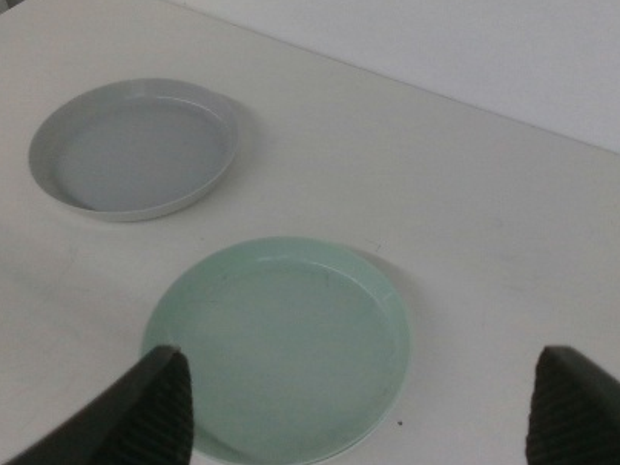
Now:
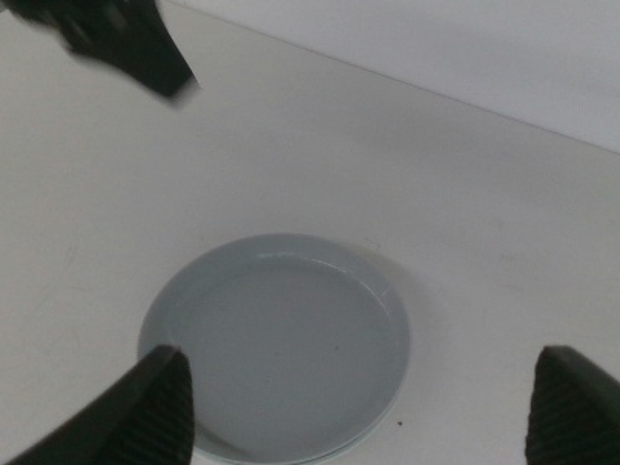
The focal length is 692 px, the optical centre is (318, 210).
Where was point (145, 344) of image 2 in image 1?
[146, 345]
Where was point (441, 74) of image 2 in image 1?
[441, 74]
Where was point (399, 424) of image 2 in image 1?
[399, 424]
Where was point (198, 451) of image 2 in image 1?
[198, 452]
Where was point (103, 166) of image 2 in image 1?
[104, 167]
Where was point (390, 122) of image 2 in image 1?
[391, 122]
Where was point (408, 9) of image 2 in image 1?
[409, 10]
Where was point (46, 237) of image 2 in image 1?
[48, 237]
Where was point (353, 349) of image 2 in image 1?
[354, 349]
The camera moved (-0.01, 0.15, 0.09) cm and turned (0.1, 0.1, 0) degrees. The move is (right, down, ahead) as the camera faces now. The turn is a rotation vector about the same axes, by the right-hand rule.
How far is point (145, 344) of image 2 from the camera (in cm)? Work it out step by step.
Match in image 1: (146, 345)
Lens distortion: small
Without the rotation = (146, 345) rotated by (-0.1, -0.1, 0) degrees = (145, 346)
Shift in y = 346 − 344 = 2 px, too small to triangulate
Depth ≈ 47.7 cm
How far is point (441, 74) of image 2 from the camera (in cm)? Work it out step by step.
Match in image 1: (441, 74)
Lens distortion: small
Without the rotation = (441, 74) rotated by (-0.1, -0.1, 0) degrees = (440, 75)
Shift in x = 440 − 441 = -1 px, too small to triangulate
Depth ≈ 69.3 cm
